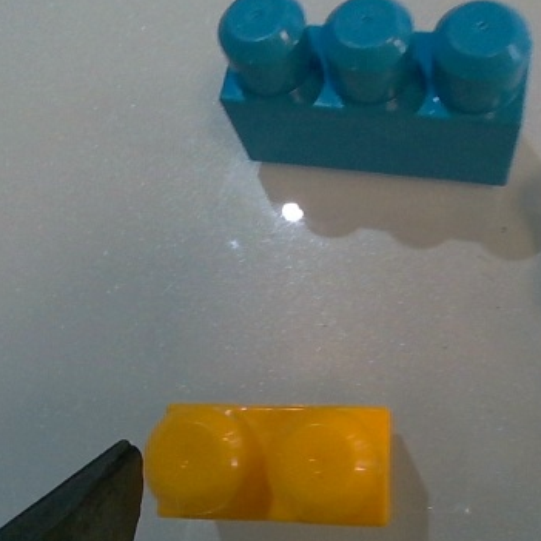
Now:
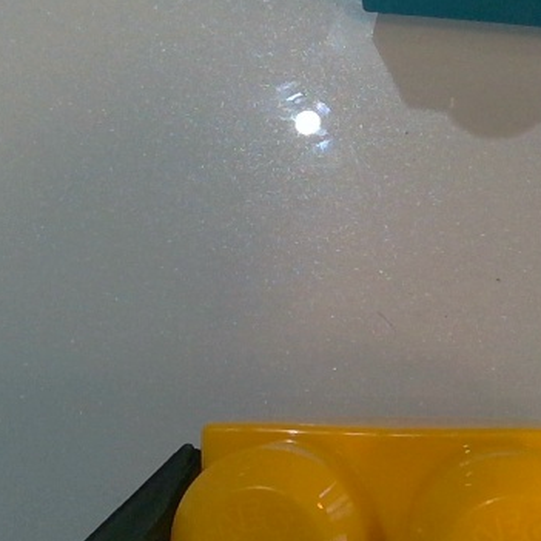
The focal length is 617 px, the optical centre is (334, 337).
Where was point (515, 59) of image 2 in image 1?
[346, 190]
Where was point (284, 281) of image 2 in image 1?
[201, 328]
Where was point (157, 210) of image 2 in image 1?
[121, 284]
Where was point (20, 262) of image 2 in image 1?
[28, 319]
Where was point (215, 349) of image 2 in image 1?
[155, 372]
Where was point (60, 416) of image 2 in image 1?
[52, 419]
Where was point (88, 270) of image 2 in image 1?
[74, 323]
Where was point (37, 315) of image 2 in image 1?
[39, 353]
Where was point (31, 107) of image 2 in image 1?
[39, 218]
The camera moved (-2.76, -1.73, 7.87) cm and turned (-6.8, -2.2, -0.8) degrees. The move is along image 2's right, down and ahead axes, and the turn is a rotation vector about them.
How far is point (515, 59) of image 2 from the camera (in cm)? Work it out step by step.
Match in image 1: (346, 190)
Lens distortion: small
Corrected for the turn = (346, 190) rotated by (6.8, 2.2, 0.8) degrees = (373, 110)
Disparity in x = 373 - 515 = -142 px
Pixels from centre = 373 - 334 = 39 px
Depth = (focal length * move right - pixels from centre * move ahead) / disparity = (617 * (-2.76) - 39 * 7.87) / (-142) = (-1702.92 - 306.93) / (-142) = -2009.85 / (-142) = 14.2 cm
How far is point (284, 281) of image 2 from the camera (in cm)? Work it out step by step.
Match in image 1: (201, 328)
Lens distortion: small
Corrected for the turn = (201, 328) rotated by (6.8, 2.2, 0.8) degrees = (225, 253)
Disparity in x = 225 - 284 = -59 px
Pixels from centre = 225 - 334 = -109 px
Depth = (focal length * move right - pixels from centre * move ahead) / disparity = (617 * (-2.76) - (-109) * 7.87) / (-59) = (-1702.92 - (-857.83)) / (-59) = -845.09 / (-59) = 14.3 cm
